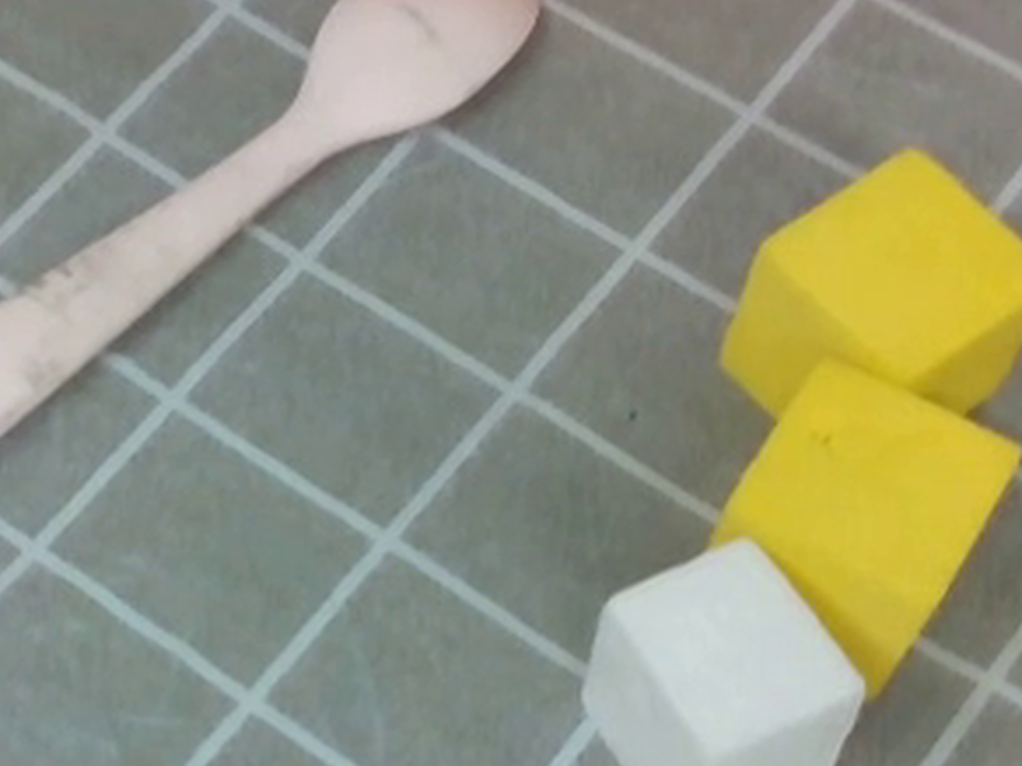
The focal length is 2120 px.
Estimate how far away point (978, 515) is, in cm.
34.9
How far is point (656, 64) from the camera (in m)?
0.42
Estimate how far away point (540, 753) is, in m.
0.36
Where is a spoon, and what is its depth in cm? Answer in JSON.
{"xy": [432, 26], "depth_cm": 42.0}
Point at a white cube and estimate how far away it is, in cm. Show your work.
Position in the image: (722, 690)
Opposite edges: (617, 754), (825, 626)
Span in pixels = √((825 - 617)² + (754 - 626)²) = 244 px
Real span ≈ 4.1 cm
Depth = focal length × real span / span in pixels = 2120 × 4.1 / 244 = 35.6 cm
